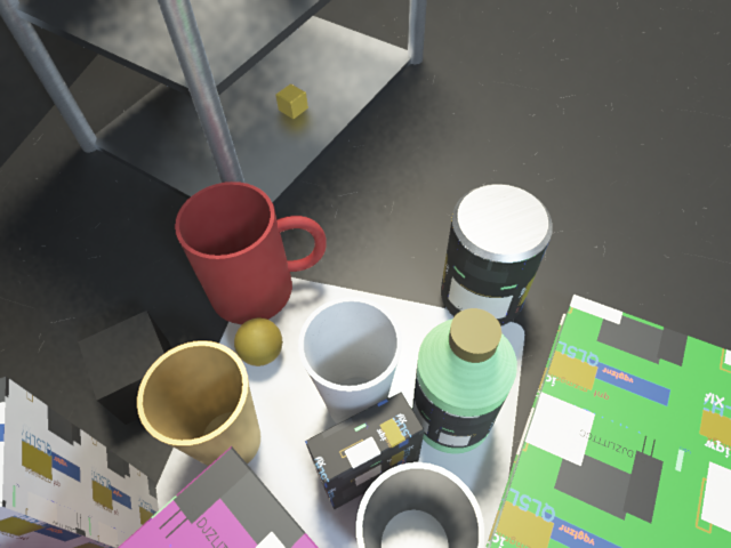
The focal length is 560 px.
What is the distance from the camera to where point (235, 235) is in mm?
506

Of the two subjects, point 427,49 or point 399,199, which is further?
point 427,49

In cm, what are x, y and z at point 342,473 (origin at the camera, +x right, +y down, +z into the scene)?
(-1.4, 12.3, 34.5)

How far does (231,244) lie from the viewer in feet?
1.685

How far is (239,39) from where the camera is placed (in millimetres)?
453

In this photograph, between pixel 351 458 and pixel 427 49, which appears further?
pixel 427 49

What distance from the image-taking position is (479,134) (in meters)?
0.622

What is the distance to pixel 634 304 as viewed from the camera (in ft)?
1.634

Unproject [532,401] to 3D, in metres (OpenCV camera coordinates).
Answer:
(0.135, 0.103, 0.451)

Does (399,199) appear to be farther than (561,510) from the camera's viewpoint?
Yes

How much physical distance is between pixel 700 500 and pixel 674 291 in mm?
194

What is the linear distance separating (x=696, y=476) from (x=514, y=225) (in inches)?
8.35

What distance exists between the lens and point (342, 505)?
410mm

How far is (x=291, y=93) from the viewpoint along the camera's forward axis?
62.0 cm

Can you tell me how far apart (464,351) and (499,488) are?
0.152 m

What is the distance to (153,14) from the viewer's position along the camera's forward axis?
18.74 inches

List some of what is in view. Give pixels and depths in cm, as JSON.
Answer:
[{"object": "cup", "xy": [200, 402], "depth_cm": 42.1}, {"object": "can", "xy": [495, 250], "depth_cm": 40.0}, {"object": "ball", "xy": [258, 341], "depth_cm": 44.6}, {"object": "block", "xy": [122, 362], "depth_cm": 42.1}]

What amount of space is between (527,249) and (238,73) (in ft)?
0.844
